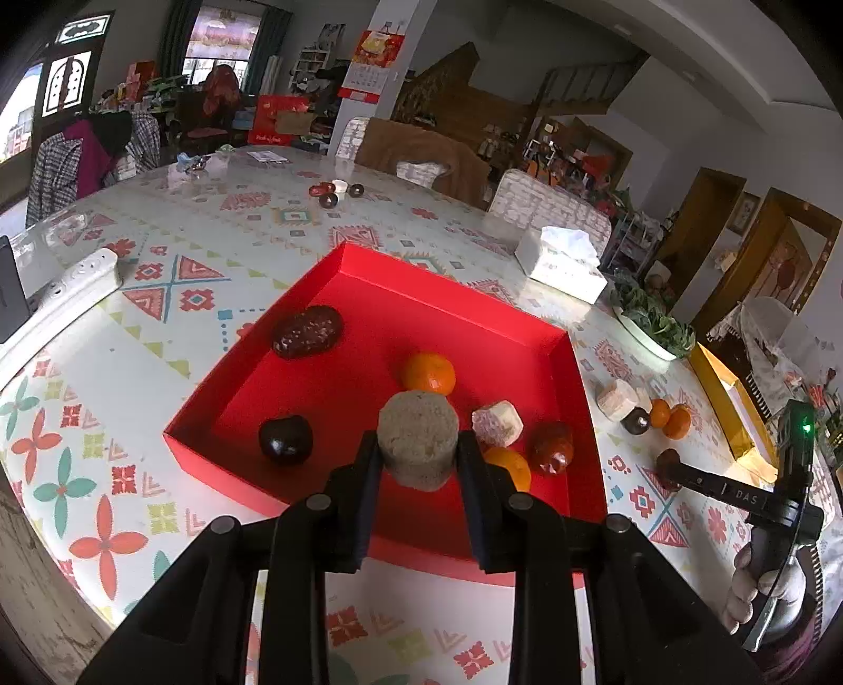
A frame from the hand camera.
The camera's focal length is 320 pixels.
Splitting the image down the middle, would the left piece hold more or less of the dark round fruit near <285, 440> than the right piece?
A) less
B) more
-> B
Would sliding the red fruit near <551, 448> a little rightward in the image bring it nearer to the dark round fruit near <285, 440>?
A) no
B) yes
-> A
